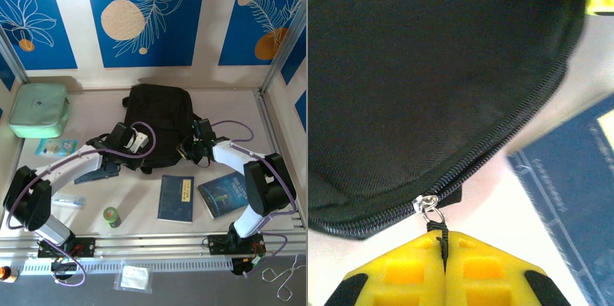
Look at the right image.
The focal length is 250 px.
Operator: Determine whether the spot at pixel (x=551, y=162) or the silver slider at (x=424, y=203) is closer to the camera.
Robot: the silver slider at (x=424, y=203)
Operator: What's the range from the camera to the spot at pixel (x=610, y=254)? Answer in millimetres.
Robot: approx. 231 millimetres
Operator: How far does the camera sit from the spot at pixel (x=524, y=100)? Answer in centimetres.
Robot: approx. 15.5 centimetres
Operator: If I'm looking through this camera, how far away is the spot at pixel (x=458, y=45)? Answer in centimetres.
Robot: approx. 18.4 centimetres
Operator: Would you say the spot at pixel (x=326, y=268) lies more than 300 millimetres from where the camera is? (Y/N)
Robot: N
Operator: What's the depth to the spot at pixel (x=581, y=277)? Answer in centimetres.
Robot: approx. 22.2 centimetres
